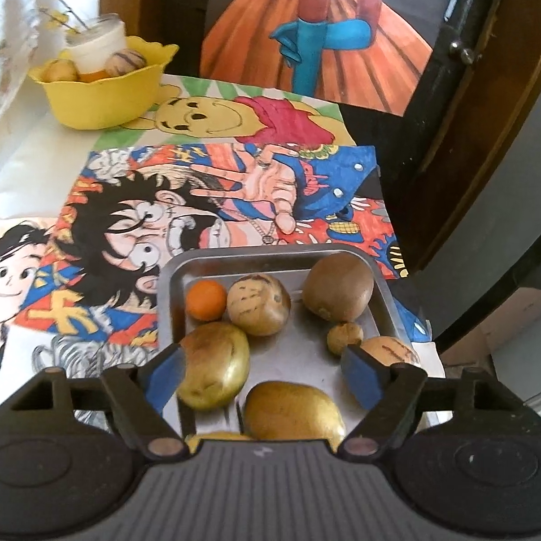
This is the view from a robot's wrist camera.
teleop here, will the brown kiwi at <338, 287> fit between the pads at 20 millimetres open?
No
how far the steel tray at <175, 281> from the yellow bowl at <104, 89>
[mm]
259 millimetres
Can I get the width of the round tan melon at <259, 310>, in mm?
48 millimetres
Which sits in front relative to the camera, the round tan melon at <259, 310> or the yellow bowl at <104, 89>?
The round tan melon
